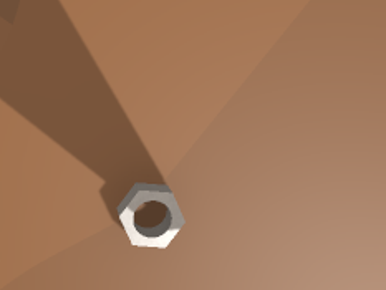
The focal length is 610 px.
How far away from the viewer does the spot at pixel <254, 39> sit?
[a] 139 mm [b] 53 mm [c] 86 mm [d] 33 mm
a
Determine whether the spot at pixel <275, 201> is positioned at a distance of less than 250 mm from the camera.
[a] Yes [b] No
a
What's the 3D distance the spot at pixel <348, 133> to the nut at pixel <158, 231>?
[a] 185 mm [b] 49 mm [c] 95 mm
b
Camera-to-nut at pixel <158, 231> range?
[a] 306 mm [b] 140 mm
b
what is distance of the spot at pixel <116, 56> to the camera
[a] 66 mm [b] 134 mm [c] 271 mm
b
Tell me the distance between the camera and the spot at pixel <348, 133>.
[a] 148 mm [b] 80 mm
a
In this picture, how far from the camera is the spot at pixel <229, 40>?
[a] 138 mm [b] 207 mm
a
What's the straight distance from the spot at pixel <197, 213> over to the spot at pixel <254, 39>?
[a] 5 mm [b] 20 mm [c] 9 mm [d] 41 mm
d
